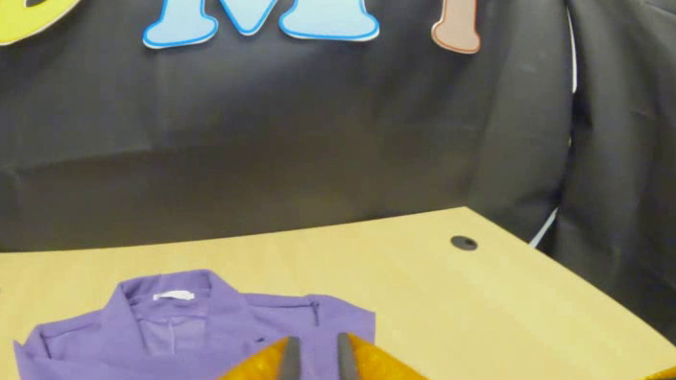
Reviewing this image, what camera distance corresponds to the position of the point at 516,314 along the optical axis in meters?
0.336

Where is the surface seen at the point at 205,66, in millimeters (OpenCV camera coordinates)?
(-198, -220, 408)

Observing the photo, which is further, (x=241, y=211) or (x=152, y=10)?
(x=241, y=211)

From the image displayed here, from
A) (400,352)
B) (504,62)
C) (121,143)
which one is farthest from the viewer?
(504,62)

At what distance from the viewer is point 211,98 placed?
433 millimetres

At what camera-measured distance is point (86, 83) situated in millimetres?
363

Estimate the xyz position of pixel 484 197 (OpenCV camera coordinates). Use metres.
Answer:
(0.338, 0.015, 0.651)

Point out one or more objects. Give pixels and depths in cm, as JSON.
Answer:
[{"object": "purple collared button-up shirt", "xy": [162, 344], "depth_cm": 25.7}, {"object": "pale wooden tabletop", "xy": [487, 304], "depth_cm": 35.6}]

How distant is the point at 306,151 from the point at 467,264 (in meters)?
0.348

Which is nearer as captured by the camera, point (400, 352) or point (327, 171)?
point (400, 352)

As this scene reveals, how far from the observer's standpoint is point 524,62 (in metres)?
0.522

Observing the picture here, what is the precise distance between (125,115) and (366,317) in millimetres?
502

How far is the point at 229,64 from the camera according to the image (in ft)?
1.383

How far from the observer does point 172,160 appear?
45.8 centimetres

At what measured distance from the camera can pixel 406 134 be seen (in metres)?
0.573

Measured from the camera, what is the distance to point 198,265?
431 millimetres

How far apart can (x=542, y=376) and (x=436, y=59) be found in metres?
0.593

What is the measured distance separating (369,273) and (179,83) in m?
0.435
